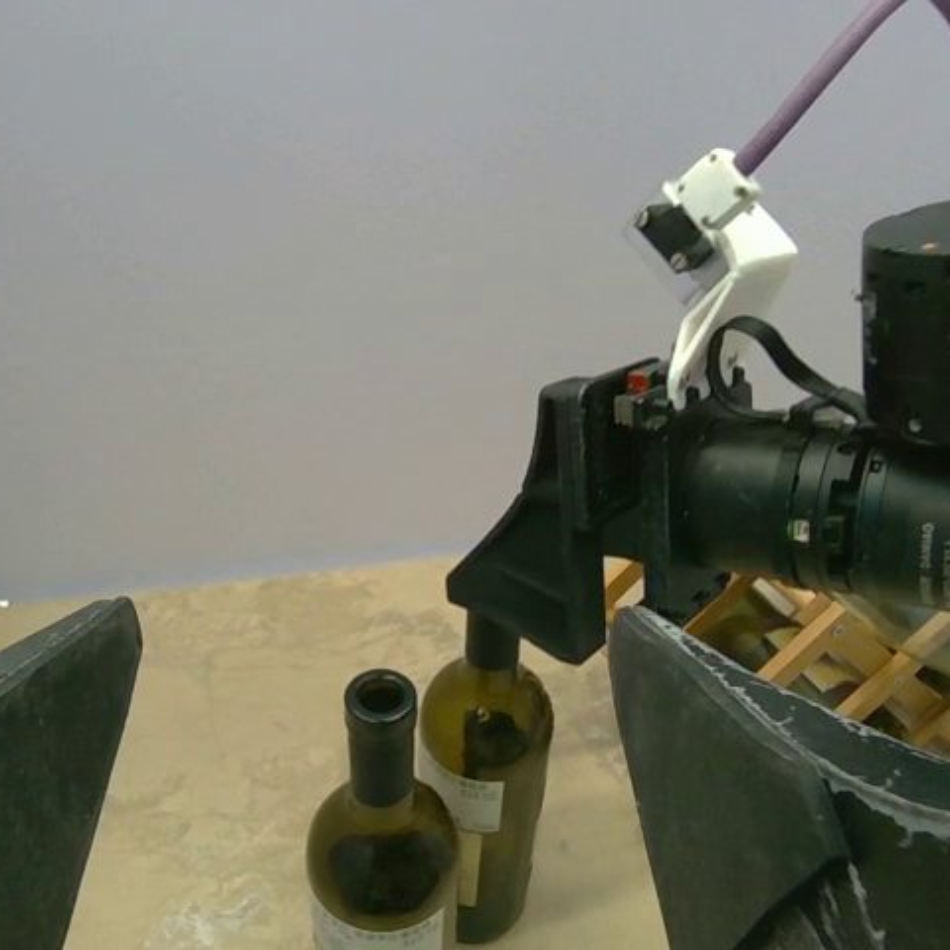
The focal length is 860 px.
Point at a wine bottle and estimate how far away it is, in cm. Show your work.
Location: (382, 830)
Endpoints: (319, 809), (446, 809)
Apparent size = 446 - 319 = 127 px
Physical size ≈ 5.9 cm
Depth = focal length · physical size / apparent size = 860 · 5.9 / 127 = 40.0 cm
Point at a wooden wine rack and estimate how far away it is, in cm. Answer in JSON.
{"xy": [832, 638], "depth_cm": 46.6}
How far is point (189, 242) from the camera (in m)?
0.670
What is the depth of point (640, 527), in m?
0.316
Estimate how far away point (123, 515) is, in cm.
79.3
